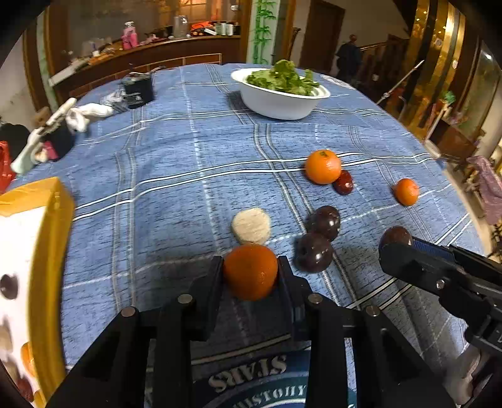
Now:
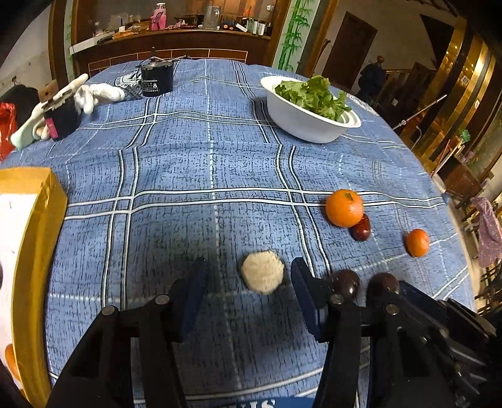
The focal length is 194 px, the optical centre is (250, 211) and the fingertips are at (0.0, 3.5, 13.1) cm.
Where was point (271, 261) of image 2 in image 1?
[258, 215]
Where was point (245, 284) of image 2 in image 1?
[237, 240]
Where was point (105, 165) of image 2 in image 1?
[105, 168]
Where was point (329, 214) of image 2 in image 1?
[310, 175]
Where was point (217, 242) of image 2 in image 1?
[209, 208]
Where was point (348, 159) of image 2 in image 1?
[323, 128]
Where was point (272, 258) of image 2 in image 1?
[258, 212]
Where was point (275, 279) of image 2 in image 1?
[263, 229]
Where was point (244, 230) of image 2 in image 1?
[231, 196]
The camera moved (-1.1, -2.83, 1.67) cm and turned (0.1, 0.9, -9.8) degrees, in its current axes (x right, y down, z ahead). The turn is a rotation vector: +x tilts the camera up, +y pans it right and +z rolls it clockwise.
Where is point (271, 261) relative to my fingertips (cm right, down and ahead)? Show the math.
In image 1: (258, 215)
Lens distortion: small
Without the rotation = (258, 215) rotated by (-0.1, -0.9, 9.8) degrees = (254, 216)
Parallax in y = 216 - 261 = -45 px
Pixels from centre = 216 - 211 = 5 px
Depth = (focal length * move down - pixels from centre * move ahead) / parallax = (194 * (-2.83) - 5 * 1.67) / (-45) = (-549.02 - 8.35) / (-45) = -557.37 / (-45) = 12.4 cm
Right of the camera = (x - centre x) * depth / focal length = (271 - 250) * 12.4 / 194 = 1.3 cm
Down from the camera = (y - centre y) * depth / focal length = (261 - 211) * 12.4 / 194 = 3.2 cm
Offset = (right, down, depth) - fingertips = (1.3, 3.2, 12.4) - (0.0, 3.5, 13.1) = (1.3, -0.3, -0.7) cm
Would the fingertips close on that exact spot? yes
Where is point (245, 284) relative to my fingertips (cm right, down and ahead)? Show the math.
In image 1: (237, 240)
Lens distortion: too large to triangulate
Depth by eye ~ 12.2 cm
Right of the camera ~ -0.3 cm
Down from the camera ~ 4.9 cm
Offset = (right, down, depth) - fingertips = (-0.3, 4.9, 12.2) - (0.0, 3.5, 13.1) = (-0.3, 1.4, -0.9) cm
Would the fingertips close on that exact spot? maybe
